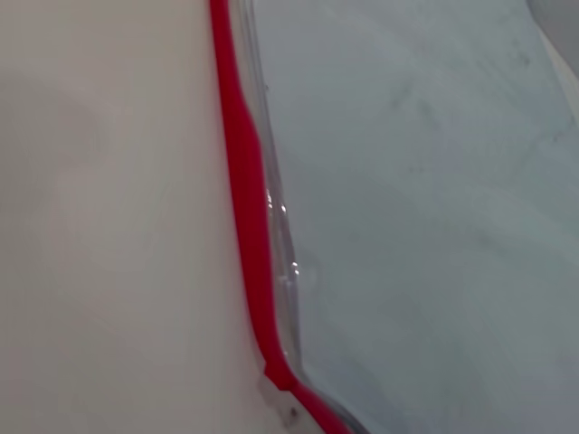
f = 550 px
Prompt: Is the spot at pixel (541, 91) less than 10 centimetres out from the lens? Reply YES or NO.
Response: NO

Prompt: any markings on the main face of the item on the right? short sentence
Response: It has a few faint, darker smudges.

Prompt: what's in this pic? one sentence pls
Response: A close-up of what looks like a pale, flat plastic pouch with a red edge, lying on an off-white surface.

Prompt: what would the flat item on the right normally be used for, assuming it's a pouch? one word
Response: Storage

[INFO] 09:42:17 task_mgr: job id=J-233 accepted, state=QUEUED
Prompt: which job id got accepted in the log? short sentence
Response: The accepted job id is J-233.

Prompt: Which one's nearer, the bag at (426, 198) or the point at (244, 181)?
Response: the point at (244, 181)

Prompt: what is distance between the spot at pixel (172, 262) and the spot at pixel (275, 338)
Response: 4.8 centimetres

